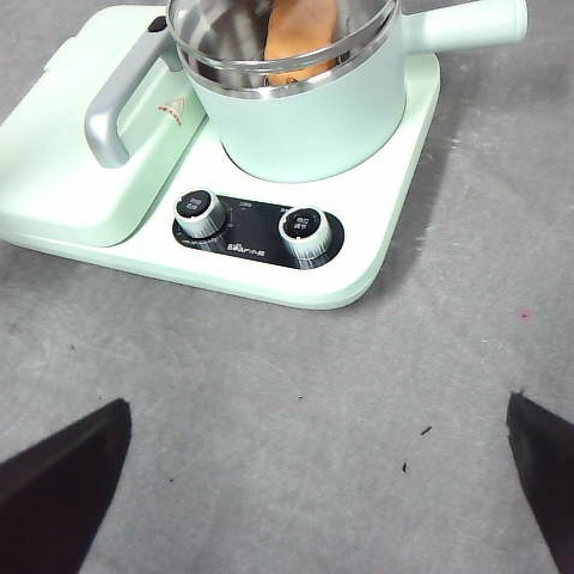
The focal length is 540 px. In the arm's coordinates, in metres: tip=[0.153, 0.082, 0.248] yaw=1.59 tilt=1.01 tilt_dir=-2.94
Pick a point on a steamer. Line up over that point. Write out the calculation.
Steamer: at (309, 114)
Where the gripper would land: (425, 567)
Error right in the picture ≈ -0.035 m
Error up in the picture ≈ 0.247 m
Picture right, in the arm's axes = (cos(yaw), sin(yaw)) = (cos(1.59), sin(1.59)) = (-0.019, 1.000)
Picture up, in the arm's axes = (-sin(yaw), cos(yaw)) = (-1.000, -0.019)
Move = error right × picture right + error up × picture up = -0.035 × (-0.019, 1.000) + 0.247 × (-1.000, -0.019) = (-0.246, -0.040) m
Target = tip + move = (0.153, 0.082) + (-0.246, -0.040) = (-0.093, 0.042) m
Length of the move = √((-0.246)² + (-0.040)²) = 0.249 m
Already lined up (within 0.02 m)? 0.249 ≥ 0.02, so no
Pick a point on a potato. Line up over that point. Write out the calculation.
Potato: at (305, 36)
Where the gripper would land: (425, 567)
Error right in the picture ≈ -0.033 m
Error up in the picture ≈ 0.303 m
Picture right, in the arm's axes = (cos(yaw), sin(yaw)) = (cos(1.59), sin(1.59)) = (-0.019, 1.000)
Picture up, in the arm's axes = (-sin(yaw), cos(yaw)) = (-1.000, -0.019)
Move = error right × picture right + error up × picture up = -0.033 × (-0.019, 1.000) + 0.303 × (-1.000, -0.019) = (-0.302, -0.039) m
Target = tip + move = (0.153, 0.082) + (-0.302, -0.039) = (-0.149, 0.043) m
Length of the move = √((-0.302)² + (-0.039)²) = 0.305 m
Already lined up (within 0.02 m)? 0.305 ≥ 0.02, so no
